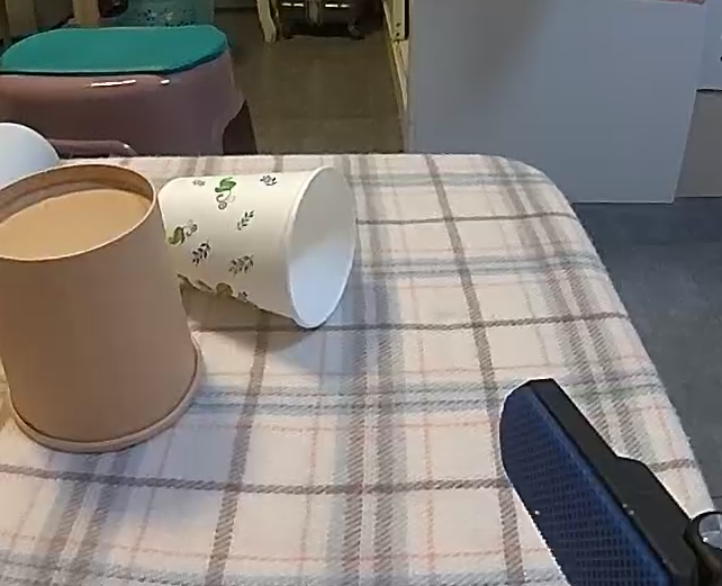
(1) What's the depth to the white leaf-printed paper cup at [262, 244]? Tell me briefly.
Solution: The white leaf-printed paper cup at [262, 244] sits about 28 centimeters away.
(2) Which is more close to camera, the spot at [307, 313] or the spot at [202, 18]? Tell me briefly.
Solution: the spot at [307, 313]
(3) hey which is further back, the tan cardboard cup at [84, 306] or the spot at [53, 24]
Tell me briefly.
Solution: It would be the spot at [53, 24].
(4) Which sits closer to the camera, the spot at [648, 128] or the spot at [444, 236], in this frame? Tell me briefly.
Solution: The spot at [444, 236] is closer to the camera.
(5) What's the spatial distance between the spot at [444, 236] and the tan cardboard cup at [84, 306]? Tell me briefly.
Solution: Approximately 22 centimeters.
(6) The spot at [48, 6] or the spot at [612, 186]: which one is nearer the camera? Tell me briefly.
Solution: That would be the spot at [612, 186].
